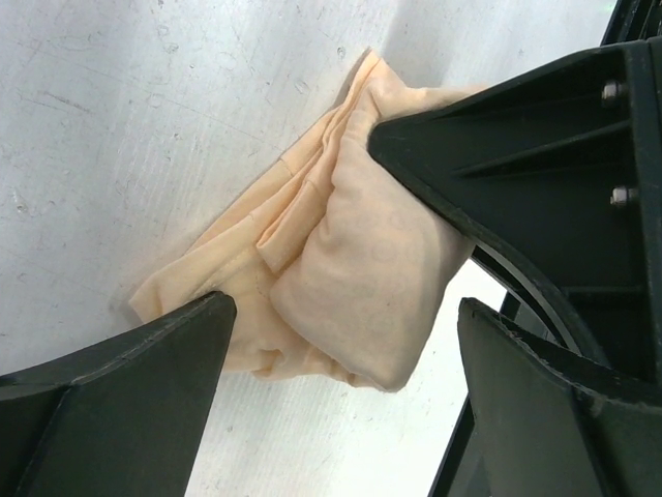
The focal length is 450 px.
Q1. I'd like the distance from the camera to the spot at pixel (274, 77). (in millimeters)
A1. Roughly 146 millimeters

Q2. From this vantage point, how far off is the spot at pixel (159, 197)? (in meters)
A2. Roughly 0.133 meters

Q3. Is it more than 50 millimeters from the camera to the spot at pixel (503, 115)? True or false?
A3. True

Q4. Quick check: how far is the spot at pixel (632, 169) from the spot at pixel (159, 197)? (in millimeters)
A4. Roughly 124 millimeters

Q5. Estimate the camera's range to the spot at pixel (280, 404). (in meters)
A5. Roughly 0.189 meters

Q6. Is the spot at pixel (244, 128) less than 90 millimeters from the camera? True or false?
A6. False

